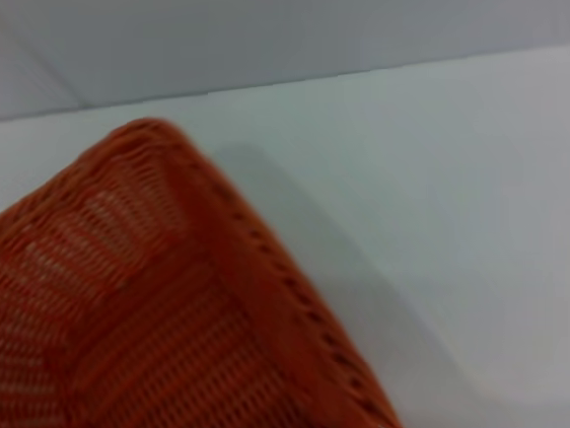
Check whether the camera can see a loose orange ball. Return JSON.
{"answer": false}
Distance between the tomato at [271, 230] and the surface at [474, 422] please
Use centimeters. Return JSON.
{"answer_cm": null}
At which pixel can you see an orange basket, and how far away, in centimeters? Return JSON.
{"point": [151, 328], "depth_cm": 40.3}
